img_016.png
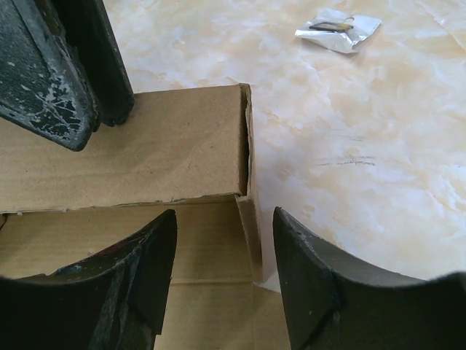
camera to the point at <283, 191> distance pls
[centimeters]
18.4 centimeters from the camera.
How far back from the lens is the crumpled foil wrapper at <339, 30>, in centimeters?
21.9 centimeters, roughly.
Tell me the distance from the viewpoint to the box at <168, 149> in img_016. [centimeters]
9.6 centimeters or so.
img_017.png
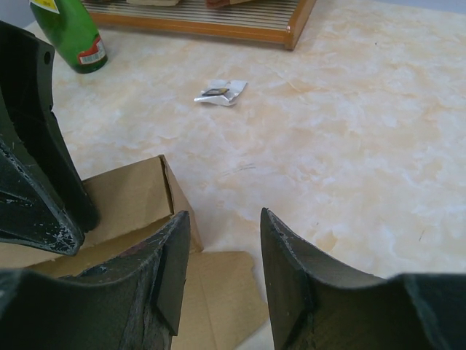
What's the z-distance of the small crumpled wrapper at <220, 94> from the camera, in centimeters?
That's 35.4 centimeters.
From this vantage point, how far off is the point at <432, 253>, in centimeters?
Its depth is about 23.8 centimeters.
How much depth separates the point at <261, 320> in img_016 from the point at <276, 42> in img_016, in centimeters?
Just about 9.7 centimeters.
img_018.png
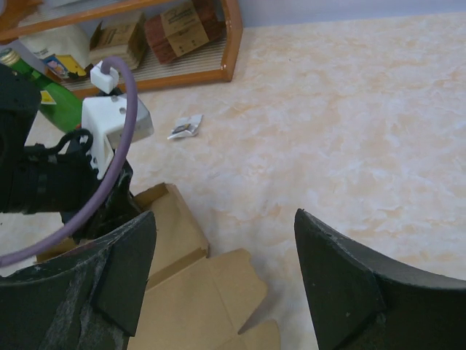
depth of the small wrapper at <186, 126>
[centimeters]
Roughly 49.4 centimeters.
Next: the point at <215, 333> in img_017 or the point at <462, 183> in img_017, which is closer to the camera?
That would be the point at <215, 333> in img_017.
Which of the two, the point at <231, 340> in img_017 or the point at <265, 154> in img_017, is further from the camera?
The point at <265, 154> in img_017 is further.
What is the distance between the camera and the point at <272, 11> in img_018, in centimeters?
Looks like 60.1 centimeters.
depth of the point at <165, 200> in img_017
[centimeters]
19.3 centimeters.
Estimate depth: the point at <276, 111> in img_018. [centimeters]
The point at <276, 111> in img_018 sits about 47.4 centimeters away.
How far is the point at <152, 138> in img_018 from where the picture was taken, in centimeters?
52.4 centimeters.
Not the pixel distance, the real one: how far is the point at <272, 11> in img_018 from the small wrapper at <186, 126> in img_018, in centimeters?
About 32.8 centimeters.
